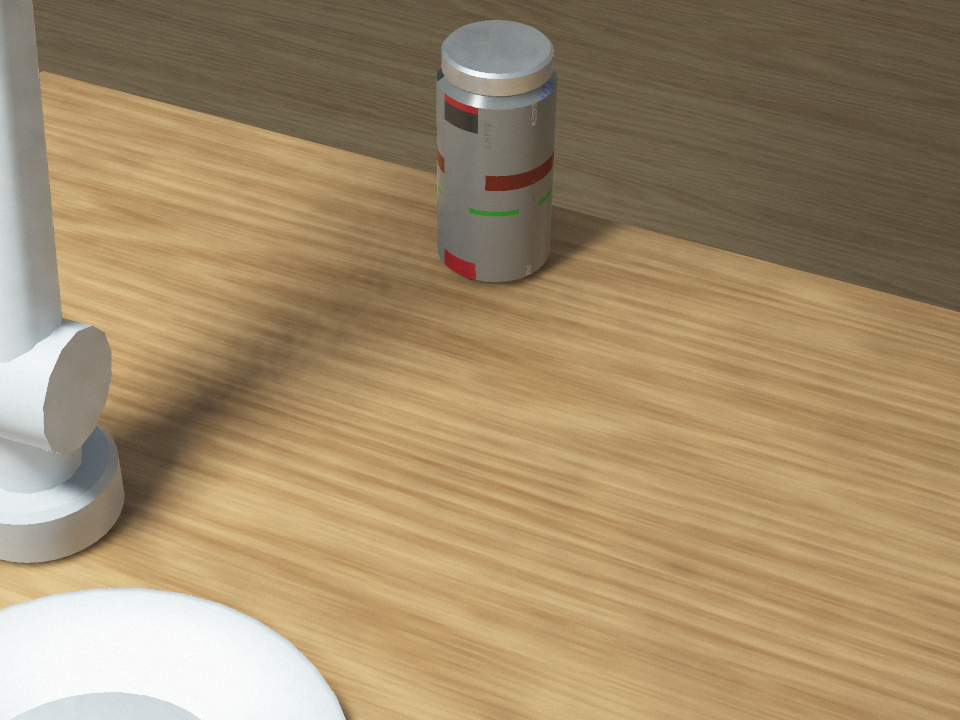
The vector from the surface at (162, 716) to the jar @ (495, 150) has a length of 0.37 m.
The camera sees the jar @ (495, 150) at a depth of 1.01 m.
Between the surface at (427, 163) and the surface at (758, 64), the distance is 0.54 m.
